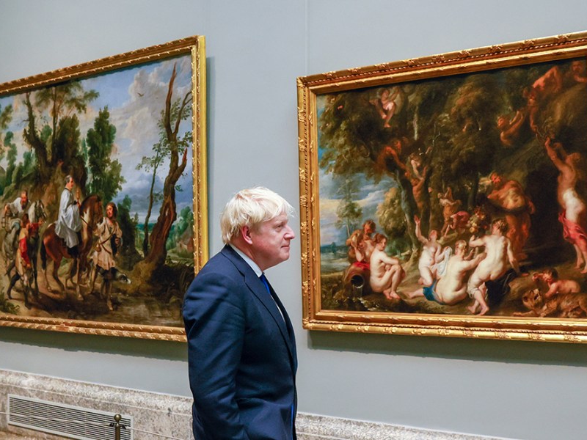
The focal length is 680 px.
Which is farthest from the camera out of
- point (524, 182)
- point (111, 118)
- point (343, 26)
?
point (111, 118)

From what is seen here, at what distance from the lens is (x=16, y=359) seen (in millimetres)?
8630

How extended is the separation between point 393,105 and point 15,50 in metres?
5.52

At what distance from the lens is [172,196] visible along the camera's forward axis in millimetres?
7162

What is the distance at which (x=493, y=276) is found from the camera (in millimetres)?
5372

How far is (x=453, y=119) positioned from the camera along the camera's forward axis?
5600 millimetres

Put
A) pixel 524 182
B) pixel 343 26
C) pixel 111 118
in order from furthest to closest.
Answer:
pixel 111 118
pixel 343 26
pixel 524 182

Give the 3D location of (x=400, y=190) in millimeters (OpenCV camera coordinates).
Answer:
(919, -256, 5831)

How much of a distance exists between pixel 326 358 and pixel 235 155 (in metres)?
2.23

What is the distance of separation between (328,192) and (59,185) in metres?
3.65

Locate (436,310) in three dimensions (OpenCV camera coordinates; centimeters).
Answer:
(119, 75, 564)

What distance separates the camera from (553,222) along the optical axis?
5.17 meters

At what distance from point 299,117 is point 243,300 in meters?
2.82

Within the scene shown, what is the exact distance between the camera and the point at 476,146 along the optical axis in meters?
5.50

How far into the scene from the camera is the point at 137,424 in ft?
24.2

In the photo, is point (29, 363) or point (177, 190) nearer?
point (177, 190)

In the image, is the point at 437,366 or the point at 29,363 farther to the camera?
the point at 29,363

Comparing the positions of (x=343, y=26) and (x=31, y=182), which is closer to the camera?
(x=343, y=26)

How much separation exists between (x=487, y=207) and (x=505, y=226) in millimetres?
212

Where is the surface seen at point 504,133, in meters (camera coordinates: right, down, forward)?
(1.68, -0.69, 5.38)

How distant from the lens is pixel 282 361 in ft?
13.2

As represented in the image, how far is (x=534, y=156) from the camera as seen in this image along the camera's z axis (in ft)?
17.3

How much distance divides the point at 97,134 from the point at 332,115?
3108 millimetres
